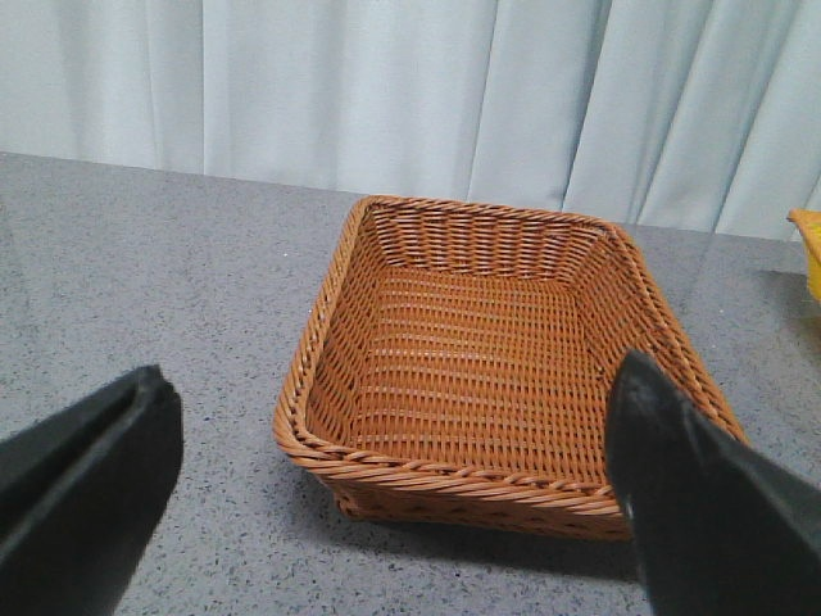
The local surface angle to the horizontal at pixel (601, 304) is 64 degrees.
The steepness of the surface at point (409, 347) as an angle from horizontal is 2 degrees.
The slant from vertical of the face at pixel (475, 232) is 14 degrees.
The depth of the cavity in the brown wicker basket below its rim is 5.6 centimetres.
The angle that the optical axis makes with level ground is 31 degrees.
